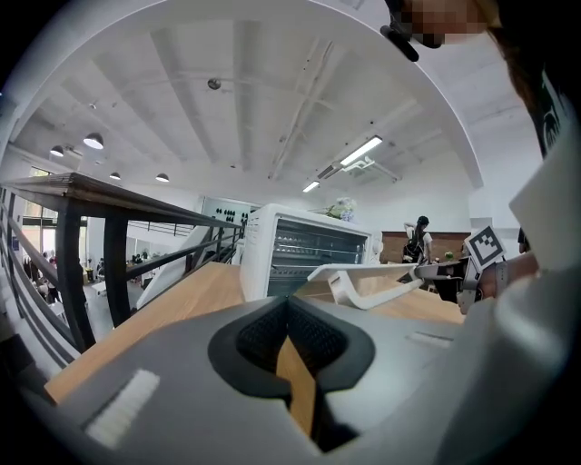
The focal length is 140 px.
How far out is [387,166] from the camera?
323.5cm

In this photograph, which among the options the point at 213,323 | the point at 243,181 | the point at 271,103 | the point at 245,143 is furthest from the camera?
the point at 243,181

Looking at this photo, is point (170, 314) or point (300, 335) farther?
point (170, 314)

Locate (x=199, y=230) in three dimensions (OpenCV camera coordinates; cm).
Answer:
(-300.2, 0.3, 419.7)

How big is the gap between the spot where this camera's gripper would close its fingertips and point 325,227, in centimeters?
24.8

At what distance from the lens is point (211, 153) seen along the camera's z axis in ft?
14.404

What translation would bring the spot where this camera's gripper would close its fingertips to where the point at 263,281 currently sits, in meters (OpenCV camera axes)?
(-0.056, 0.052, 0.155)

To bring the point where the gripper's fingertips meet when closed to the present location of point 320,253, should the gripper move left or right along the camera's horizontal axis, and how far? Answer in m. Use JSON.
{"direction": "right", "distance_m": 0.080}

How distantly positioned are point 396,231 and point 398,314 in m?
3.626

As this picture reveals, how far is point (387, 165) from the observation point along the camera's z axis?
3.203 metres

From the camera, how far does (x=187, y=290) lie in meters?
0.351

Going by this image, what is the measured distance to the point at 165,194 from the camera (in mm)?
4305

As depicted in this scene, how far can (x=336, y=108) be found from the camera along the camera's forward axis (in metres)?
2.137

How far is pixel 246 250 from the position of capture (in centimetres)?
39.7

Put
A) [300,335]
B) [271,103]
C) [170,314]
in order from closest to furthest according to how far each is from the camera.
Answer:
[300,335]
[170,314]
[271,103]

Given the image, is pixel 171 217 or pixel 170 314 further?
pixel 171 217

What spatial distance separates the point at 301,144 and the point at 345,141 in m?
1.239

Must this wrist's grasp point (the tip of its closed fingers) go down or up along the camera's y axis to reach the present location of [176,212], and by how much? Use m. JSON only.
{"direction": "up", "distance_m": 0.128}

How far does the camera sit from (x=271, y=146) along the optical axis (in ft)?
12.861

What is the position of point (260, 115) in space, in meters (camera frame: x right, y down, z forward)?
(-0.632, -2.743, 2.684)

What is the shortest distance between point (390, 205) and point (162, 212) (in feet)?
14.500

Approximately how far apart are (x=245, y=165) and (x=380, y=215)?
5282 mm

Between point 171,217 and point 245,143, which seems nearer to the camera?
point 171,217

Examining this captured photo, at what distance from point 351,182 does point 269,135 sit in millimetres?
3261

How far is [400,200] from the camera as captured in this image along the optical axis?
2.964 m

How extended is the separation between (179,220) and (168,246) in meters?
5.417

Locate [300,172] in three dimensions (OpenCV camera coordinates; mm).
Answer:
(509, -2357, 5281)
